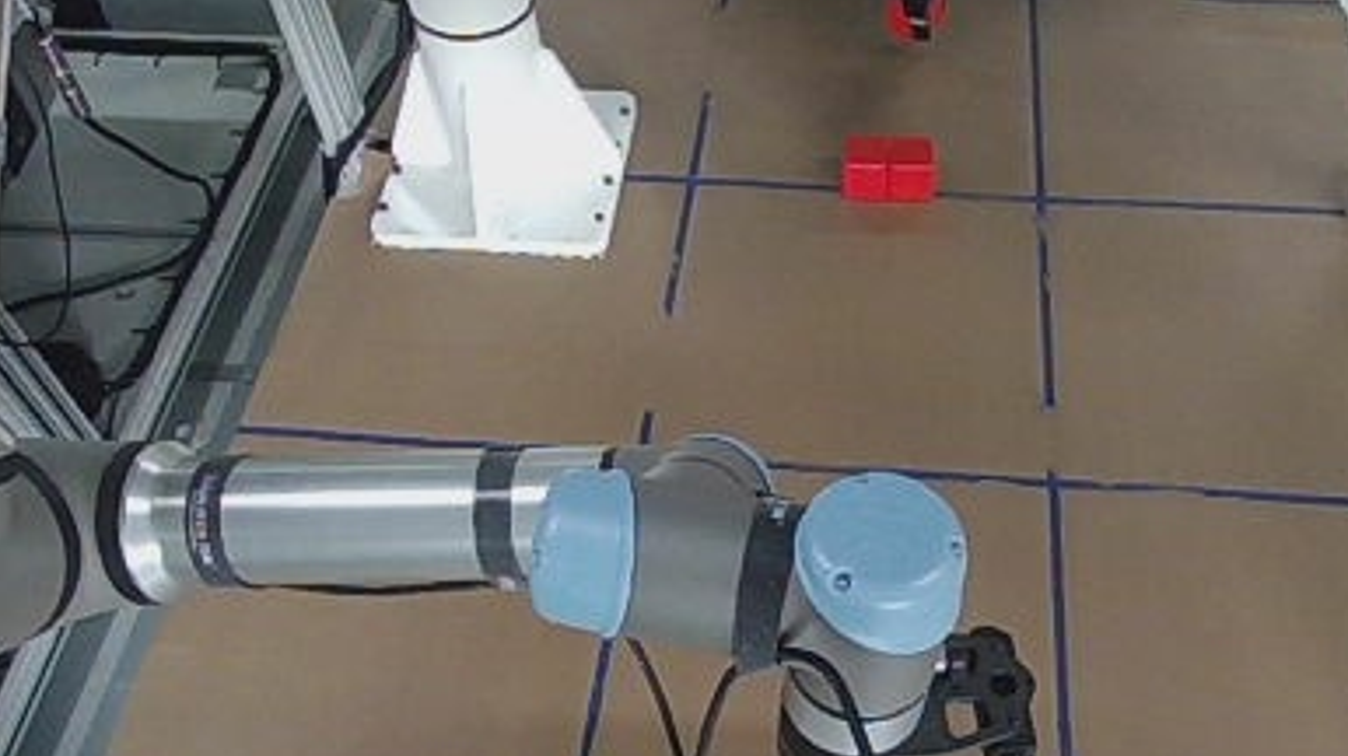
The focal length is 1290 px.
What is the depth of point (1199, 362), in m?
1.329
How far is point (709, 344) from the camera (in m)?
1.340
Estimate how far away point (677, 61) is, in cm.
161.7
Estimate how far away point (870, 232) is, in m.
1.440
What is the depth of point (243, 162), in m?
2.591
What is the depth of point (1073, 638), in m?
1.142
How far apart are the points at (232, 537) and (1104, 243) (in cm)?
100.9
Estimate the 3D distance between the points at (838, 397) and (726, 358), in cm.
12.6
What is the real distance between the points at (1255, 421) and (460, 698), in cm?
80.1
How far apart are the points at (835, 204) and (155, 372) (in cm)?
142.0
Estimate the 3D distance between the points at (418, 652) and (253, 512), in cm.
43.9
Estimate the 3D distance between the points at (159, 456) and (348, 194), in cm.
81.2
